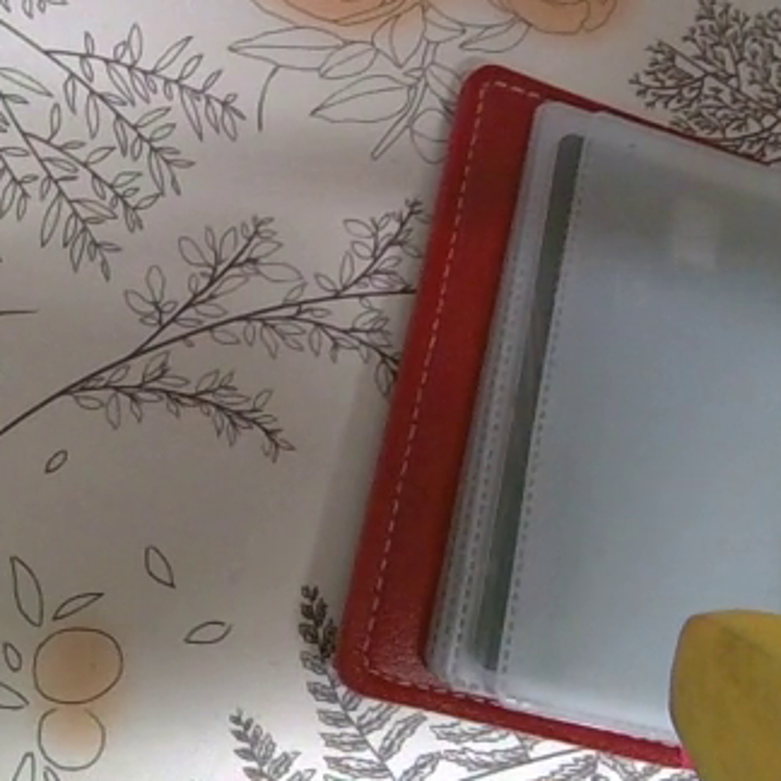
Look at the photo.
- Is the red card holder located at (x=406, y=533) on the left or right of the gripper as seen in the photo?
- Right.
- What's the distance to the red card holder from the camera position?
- 148 millimetres.
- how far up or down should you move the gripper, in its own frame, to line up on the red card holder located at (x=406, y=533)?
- 25 millimetres down.
